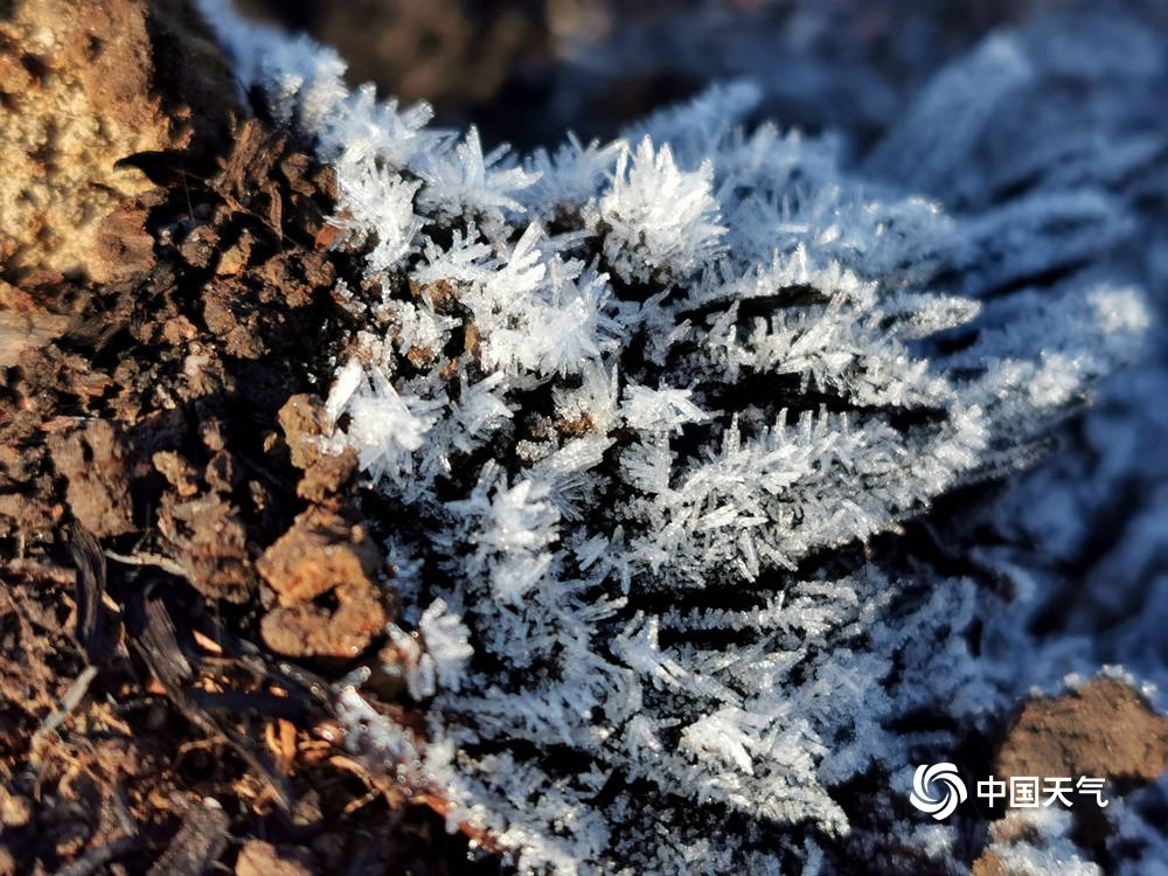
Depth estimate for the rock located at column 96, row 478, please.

about 5.7 in

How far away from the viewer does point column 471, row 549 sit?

about 6.1 in

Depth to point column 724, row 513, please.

about 6.4 in

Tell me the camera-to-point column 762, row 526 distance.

about 6.6 in

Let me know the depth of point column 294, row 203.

about 6.4 in

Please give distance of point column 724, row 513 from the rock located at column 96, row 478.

about 2.8 in

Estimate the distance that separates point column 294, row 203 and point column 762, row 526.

about 2.8 in

